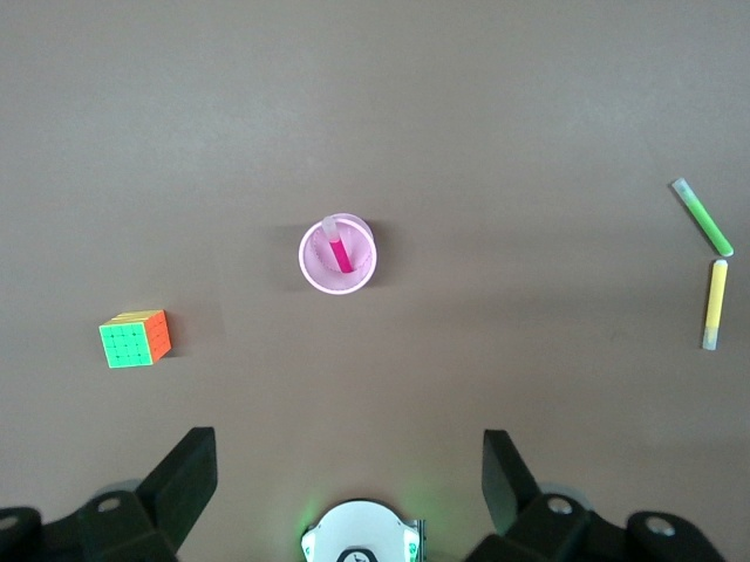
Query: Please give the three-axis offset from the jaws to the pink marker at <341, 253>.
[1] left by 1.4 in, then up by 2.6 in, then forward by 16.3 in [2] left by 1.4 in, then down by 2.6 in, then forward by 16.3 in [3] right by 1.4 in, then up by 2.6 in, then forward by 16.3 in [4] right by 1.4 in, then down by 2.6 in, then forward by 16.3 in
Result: [1]
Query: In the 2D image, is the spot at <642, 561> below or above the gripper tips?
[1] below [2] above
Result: [1]
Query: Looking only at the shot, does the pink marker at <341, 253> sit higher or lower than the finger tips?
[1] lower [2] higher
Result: [2]
